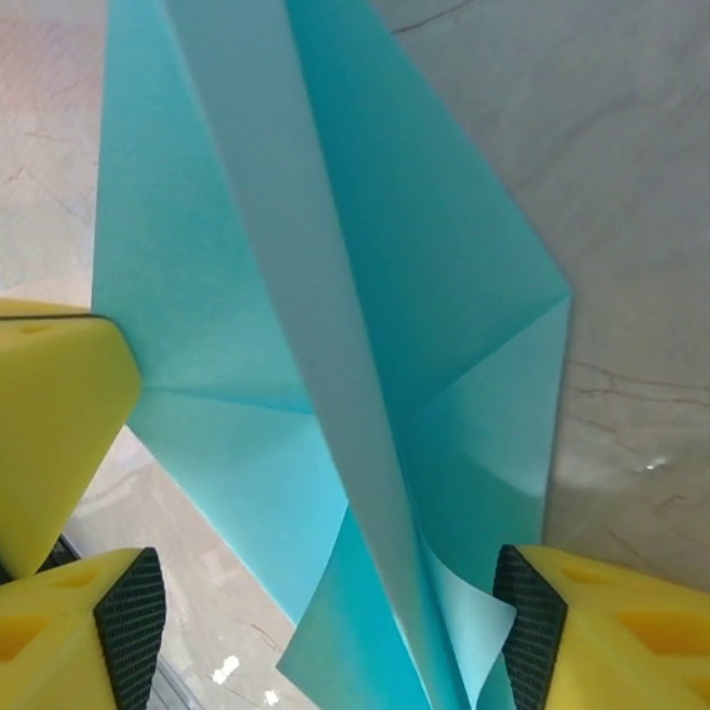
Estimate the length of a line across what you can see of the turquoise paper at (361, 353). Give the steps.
Real size: about 7.2 cm
Endpoints: (134, 351), (562, 356)
Size in pixels = sqrt((562 - 134)^2 + (356 - 351)^2) = 428 px
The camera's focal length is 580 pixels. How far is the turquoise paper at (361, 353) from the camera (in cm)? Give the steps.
Depth = focal length * real size / size in pixels = 580 * 7.2 / 428 = 9.8 cm
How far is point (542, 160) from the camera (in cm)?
7.7
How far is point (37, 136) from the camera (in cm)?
21.3
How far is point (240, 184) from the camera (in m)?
0.087
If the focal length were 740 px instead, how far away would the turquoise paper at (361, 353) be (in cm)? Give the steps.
Depth = focal length * real size / size in pixels = 740 * 7.2 / 428 = 12.4 cm
